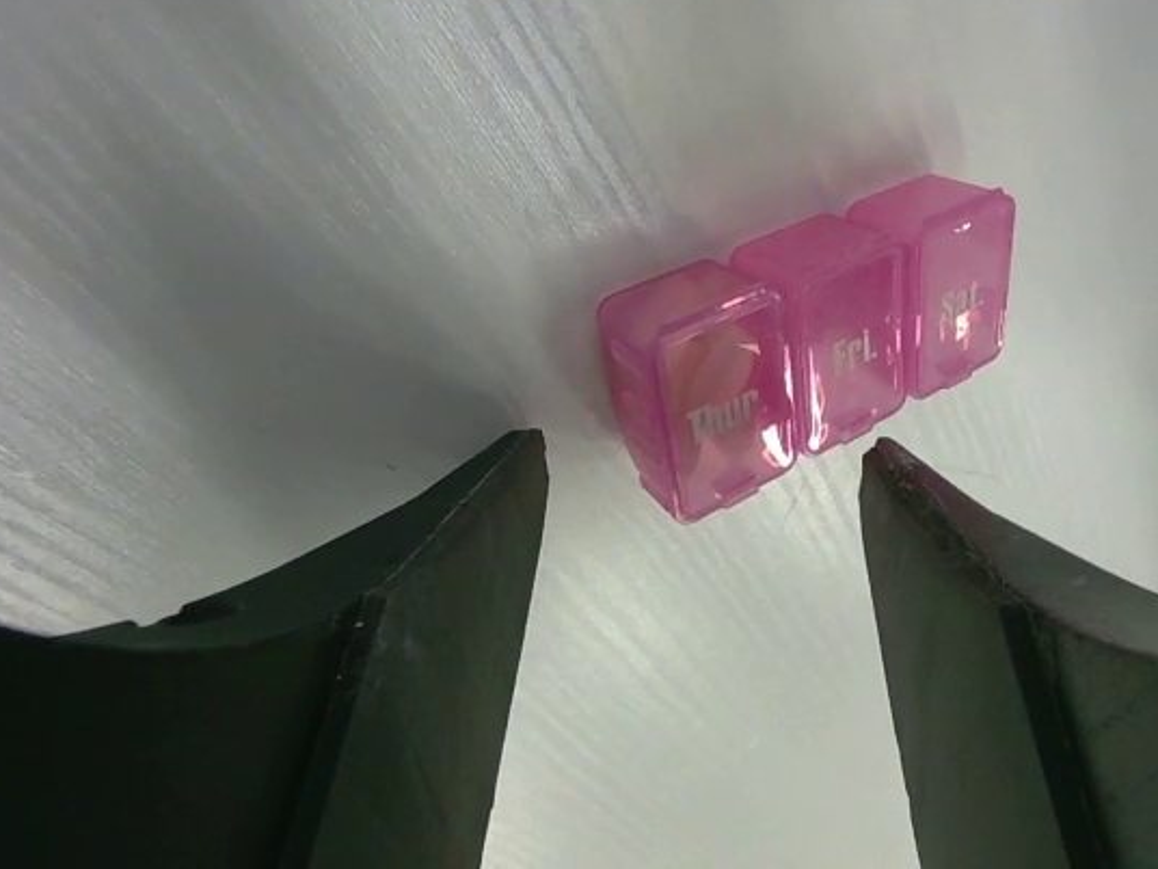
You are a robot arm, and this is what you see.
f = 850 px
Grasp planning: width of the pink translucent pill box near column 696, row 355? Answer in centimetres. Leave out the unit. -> 3.2
